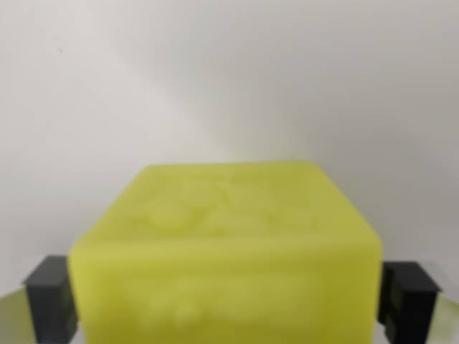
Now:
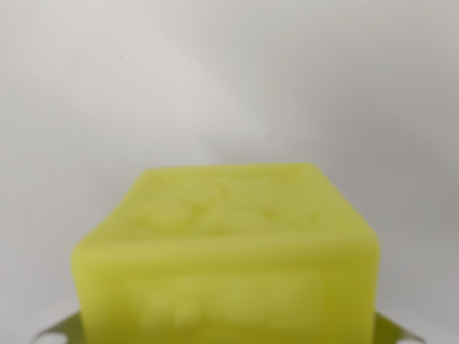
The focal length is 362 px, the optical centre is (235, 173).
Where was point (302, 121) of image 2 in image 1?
[333, 145]
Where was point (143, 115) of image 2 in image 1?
[98, 137]
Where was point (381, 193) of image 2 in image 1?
[445, 248]
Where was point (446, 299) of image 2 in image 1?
out of view
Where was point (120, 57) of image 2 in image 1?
[61, 51]
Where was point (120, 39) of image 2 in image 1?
[61, 24]
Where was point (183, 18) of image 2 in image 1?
out of view
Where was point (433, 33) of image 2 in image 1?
out of view
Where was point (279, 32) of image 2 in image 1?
[301, 12]
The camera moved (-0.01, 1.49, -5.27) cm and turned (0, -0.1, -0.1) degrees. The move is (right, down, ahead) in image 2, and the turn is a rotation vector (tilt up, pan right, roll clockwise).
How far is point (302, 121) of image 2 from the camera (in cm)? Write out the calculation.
Match in image 1: (333, 145)
Lens distortion: small
With the camera's turn undone = (333, 145) rotated by (0, 0.1, 0.1) degrees = (334, 145)
Disparity in x = 334 − 302 = 32 px
Pixels from centre = 334 − 235 = 99 px
Depth = (focal length × move right − pixels from centre × move ahead) ÷ disparity = (362 × (-0.01) − 99 × (-5.27)) ÷ 32 = (-3.62 − (-521.73)) ÷ 32 = 518.11 ÷ 32 = 16.2 cm
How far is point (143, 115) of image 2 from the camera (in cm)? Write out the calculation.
Match in image 1: (98, 137)
Lens distortion: small
With the camera's turn undone = (98, 137) rotated by (0, 0.1, 0.1) degrees = (99, 137)
Disparity in x = 99 − 143 = -44 px
Pixels from centre = 99 − 235 = -136 px
Depth = (focal length × move right − pixels from centre × move ahead) ÷ disparity = (362 × (-0.01) − (-136) × (-5.27)) ÷ (-44) = (-3.62 − 716.72) ÷ (-44) = -720.34 ÷ (-44) = 16.4 cm
